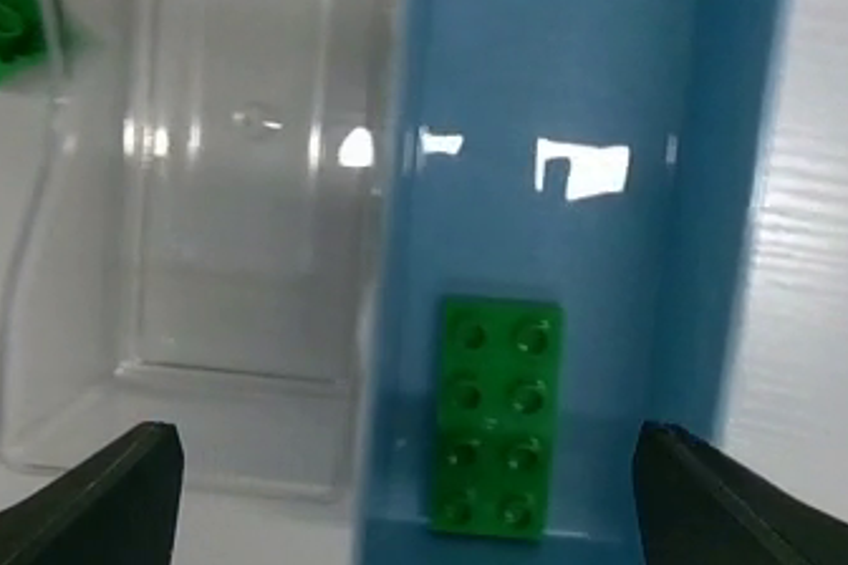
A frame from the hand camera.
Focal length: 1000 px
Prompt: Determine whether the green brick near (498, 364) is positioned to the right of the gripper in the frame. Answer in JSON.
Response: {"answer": true}

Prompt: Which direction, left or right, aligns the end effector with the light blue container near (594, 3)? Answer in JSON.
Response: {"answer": "right"}

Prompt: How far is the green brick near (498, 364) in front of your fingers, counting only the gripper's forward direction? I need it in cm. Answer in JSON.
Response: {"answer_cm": 7.5}

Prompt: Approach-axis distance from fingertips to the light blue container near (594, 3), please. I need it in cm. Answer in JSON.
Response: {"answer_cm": 14.2}

